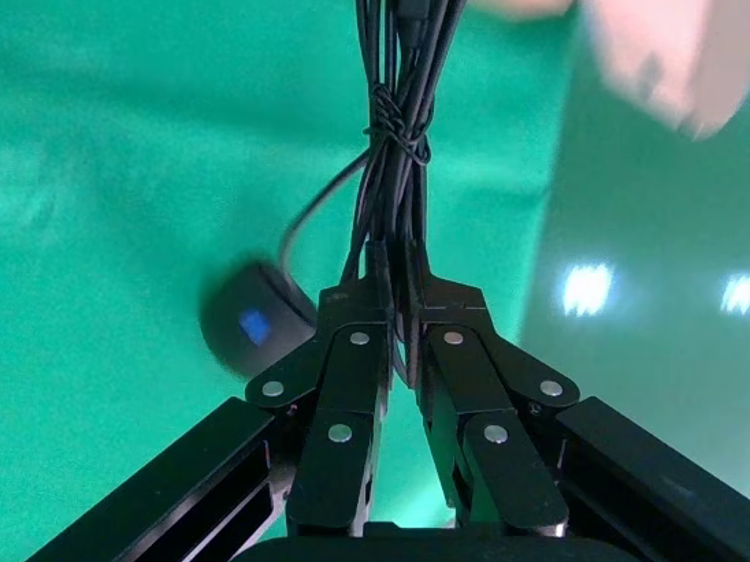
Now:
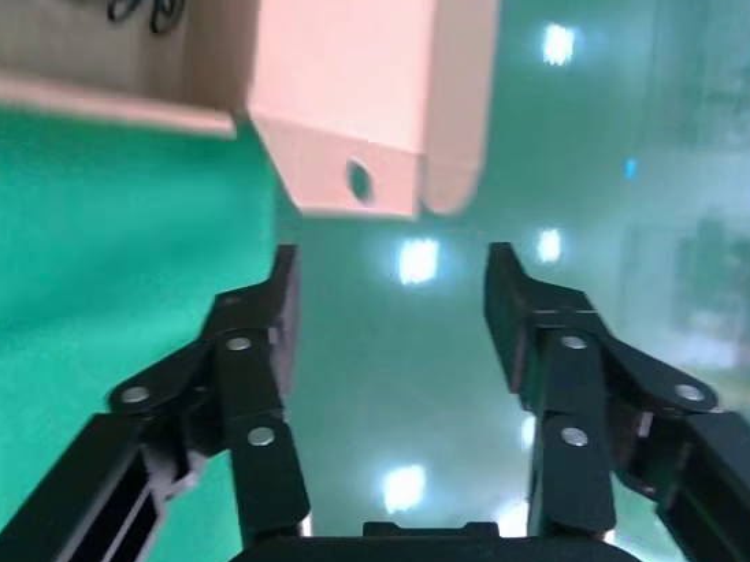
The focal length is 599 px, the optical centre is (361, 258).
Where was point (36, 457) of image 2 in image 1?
hidden
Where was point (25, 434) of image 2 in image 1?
hidden
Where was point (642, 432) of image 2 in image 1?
on the gripper
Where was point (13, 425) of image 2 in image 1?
hidden
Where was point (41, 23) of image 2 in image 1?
out of view
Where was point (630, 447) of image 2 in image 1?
on the gripper
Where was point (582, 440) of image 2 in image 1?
on the gripper
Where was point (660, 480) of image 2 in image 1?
on the gripper
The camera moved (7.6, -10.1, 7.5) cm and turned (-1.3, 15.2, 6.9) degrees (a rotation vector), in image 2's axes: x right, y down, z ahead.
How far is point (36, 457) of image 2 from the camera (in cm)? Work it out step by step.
Same point in image 1: hidden, so can't triangulate
Depth by eye ~ 29.6 cm
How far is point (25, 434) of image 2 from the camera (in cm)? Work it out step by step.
Same point in image 1: hidden, so can't triangulate
Depth by eye ~ 29.1 cm
